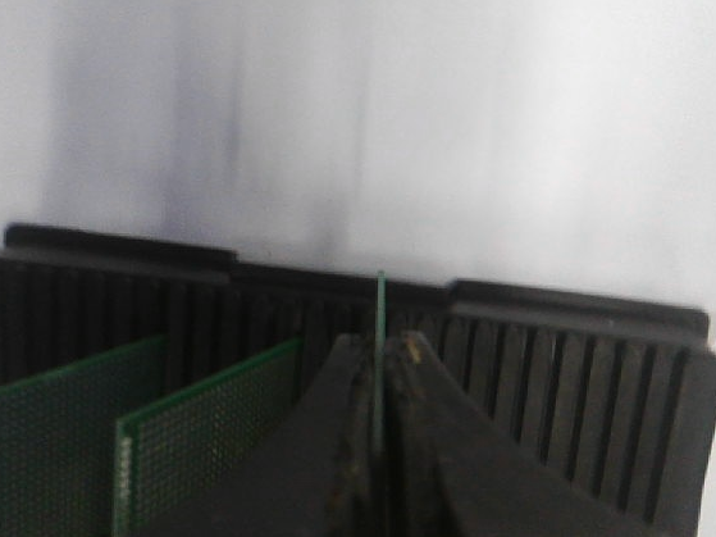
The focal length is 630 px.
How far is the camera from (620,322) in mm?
220

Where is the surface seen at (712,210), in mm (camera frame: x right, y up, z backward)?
(130, 21, -227)

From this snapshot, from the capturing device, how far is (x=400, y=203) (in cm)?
24.1

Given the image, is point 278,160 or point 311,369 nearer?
point 311,369

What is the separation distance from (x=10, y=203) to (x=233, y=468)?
22.7 centimetres

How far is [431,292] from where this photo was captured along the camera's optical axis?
228 millimetres

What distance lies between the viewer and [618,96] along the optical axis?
8.92 inches

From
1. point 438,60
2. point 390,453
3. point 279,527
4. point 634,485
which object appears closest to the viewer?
point 279,527

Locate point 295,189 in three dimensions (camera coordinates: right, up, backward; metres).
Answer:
(-0.025, 0.031, -0.245)

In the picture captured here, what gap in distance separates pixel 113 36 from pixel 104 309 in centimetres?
10.8

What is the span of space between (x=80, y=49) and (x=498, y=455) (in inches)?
9.34

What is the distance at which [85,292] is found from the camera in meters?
0.223

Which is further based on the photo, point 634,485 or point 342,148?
point 342,148

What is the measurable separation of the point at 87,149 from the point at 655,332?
22.2 centimetres

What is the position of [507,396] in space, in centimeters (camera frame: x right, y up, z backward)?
(4.9, -4.2, -20.8)

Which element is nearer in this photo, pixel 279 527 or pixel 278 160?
pixel 279 527

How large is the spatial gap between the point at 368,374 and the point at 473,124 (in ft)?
0.478

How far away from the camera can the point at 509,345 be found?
20.5 cm

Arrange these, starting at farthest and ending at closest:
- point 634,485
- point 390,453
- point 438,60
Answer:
1. point 438,60
2. point 634,485
3. point 390,453

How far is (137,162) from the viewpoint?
0.251 meters

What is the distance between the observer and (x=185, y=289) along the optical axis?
0.710 ft

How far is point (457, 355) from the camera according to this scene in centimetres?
20.7

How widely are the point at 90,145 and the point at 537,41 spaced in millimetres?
178
